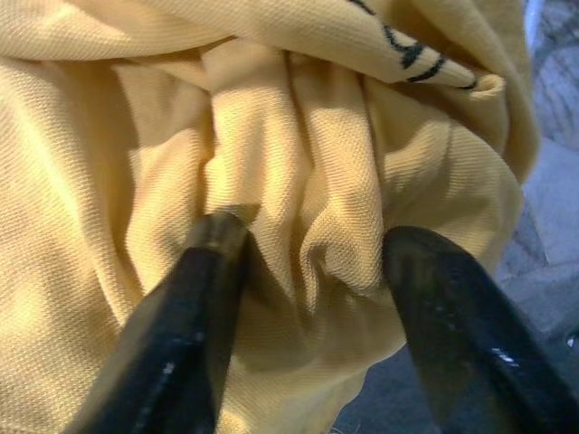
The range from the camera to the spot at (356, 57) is eighty-two millimetres.
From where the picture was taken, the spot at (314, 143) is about ninety-four millimetres away.
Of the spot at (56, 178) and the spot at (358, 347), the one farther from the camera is the spot at (358, 347).
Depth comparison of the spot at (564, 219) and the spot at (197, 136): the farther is the spot at (564, 219).
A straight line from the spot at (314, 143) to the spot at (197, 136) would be thirty-one millimetres long.
